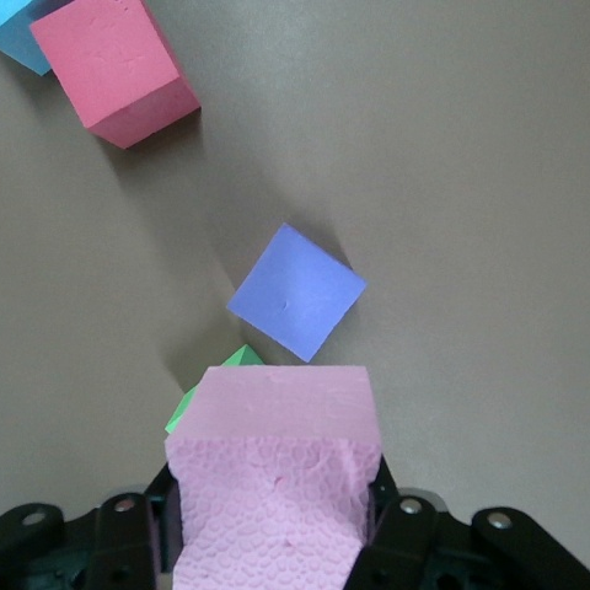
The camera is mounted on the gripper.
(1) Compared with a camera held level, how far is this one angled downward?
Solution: 82 deg
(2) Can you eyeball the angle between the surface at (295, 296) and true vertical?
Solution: 89 deg
